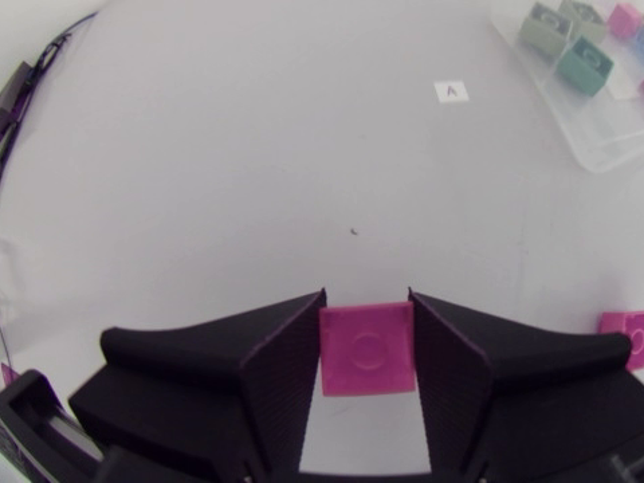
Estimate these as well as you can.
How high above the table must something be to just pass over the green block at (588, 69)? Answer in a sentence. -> Its top is 24 millimetres up.
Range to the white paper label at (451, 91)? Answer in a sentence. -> It's roughly 158 millimetres from the lens.
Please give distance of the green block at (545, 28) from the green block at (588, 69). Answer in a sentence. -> They're about 37 millimetres apart.
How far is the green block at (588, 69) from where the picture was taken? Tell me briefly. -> Estimated at 135 millimetres.
